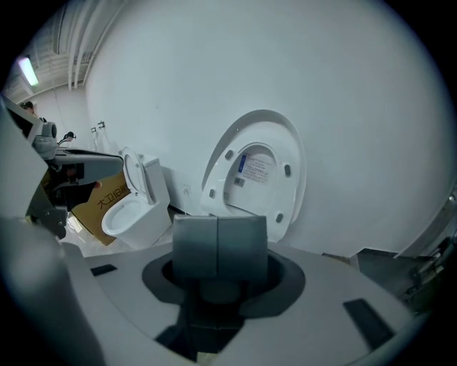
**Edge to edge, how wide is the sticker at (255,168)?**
It's about 12.3 centimeters across.

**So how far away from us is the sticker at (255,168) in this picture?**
The camera is 44.1 centimeters from the sticker at (255,168).

